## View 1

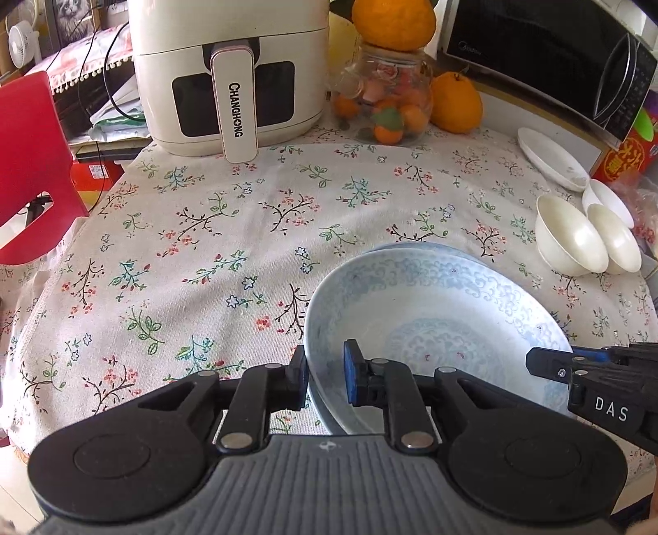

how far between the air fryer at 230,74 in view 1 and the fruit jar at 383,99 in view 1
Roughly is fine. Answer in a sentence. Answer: The vector from the air fryer at 230,74 in view 1 to the fruit jar at 383,99 in view 1 has a length of 195 millimeters.
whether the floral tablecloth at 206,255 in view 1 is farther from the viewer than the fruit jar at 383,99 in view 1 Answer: No
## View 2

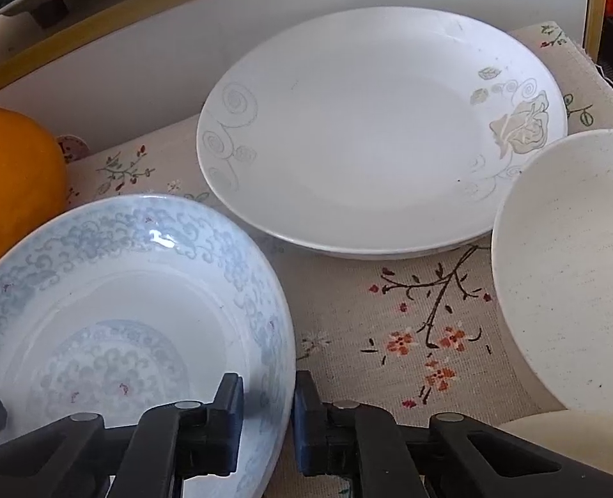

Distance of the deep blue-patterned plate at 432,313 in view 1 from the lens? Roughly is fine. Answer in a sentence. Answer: The deep blue-patterned plate at 432,313 in view 1 appears at a camera distance of 200 millimeters.
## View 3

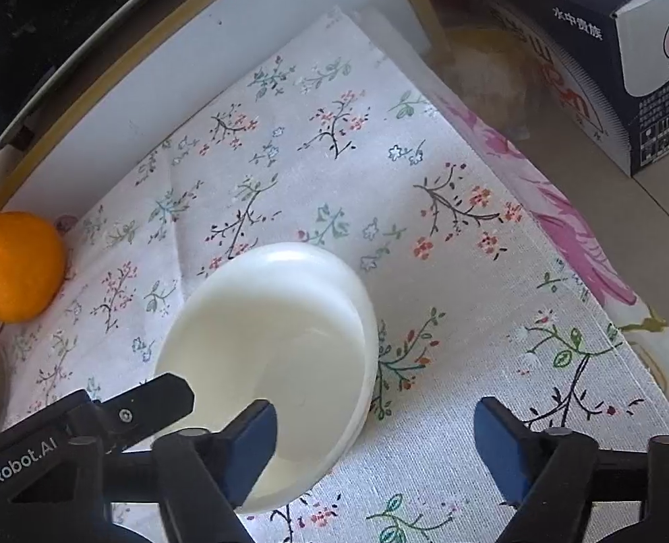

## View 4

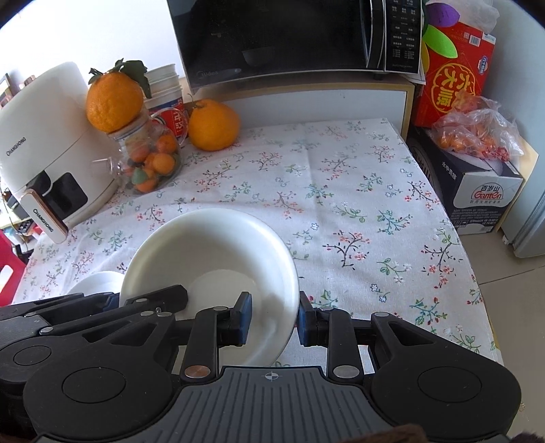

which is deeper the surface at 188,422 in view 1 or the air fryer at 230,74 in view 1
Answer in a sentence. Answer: Of the pair the surface at 188,422 in view 1 and the air fryer at 230,74 in view 1, the one farther out is the air fryer at 230,74 in view 1.
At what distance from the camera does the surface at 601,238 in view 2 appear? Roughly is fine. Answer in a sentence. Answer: The distance from the camera to the surface at 601,238 in view 2 is 171 millimeters.
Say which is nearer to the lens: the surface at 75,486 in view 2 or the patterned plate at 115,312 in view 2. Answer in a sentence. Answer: Looking at the surface at 75,486 in view 2 and the patterned plate at 115,312 in view 2, what sits nearer the lens is the surface at 75,486 in view 2.
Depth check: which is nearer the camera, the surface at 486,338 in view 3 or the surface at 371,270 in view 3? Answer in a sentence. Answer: For the surface at 486,338 in view 3 versus the surface at 371,270 in view 3, closer to the camera is the surface at 486,338 in view 3.
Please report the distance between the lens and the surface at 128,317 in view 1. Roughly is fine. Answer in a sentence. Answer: The distance between the lens and the surface at 128,317 in view 1 is 195 millimeters.
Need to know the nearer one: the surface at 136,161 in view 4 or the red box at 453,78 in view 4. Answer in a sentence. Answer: In the comparison between the surface at 136,161 in view 4 and the red box at 453,78 in view 4, the closer to the camera is the surface at 136,161 in view 4.
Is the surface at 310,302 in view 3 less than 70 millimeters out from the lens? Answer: No
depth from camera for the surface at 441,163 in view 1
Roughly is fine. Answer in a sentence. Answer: The distance from the camera to the surface at 441,163 in view 1 is 345 millimeters.
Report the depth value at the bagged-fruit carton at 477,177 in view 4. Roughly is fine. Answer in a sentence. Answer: Measured from the camera, the bagged-fruit carton at 477,177 in view 4 is 447 millimeters away.
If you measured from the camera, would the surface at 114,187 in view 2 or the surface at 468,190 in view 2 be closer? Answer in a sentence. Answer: Of the surface at 468,190 in view 2 and the surface at 114,187 in view 2, the one nearer the lens is the surface at 468,190 in view 2.
